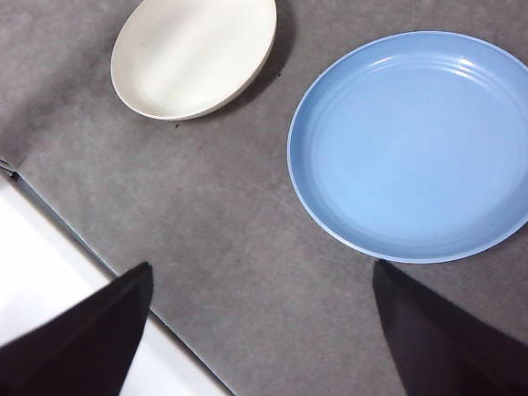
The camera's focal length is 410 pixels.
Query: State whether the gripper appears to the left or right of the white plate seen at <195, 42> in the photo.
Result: Right.
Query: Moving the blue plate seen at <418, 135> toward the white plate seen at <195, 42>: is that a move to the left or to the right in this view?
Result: Left.
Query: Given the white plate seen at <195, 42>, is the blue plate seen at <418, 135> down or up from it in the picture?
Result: Down.
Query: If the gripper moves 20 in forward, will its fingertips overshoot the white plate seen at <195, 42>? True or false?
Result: True.
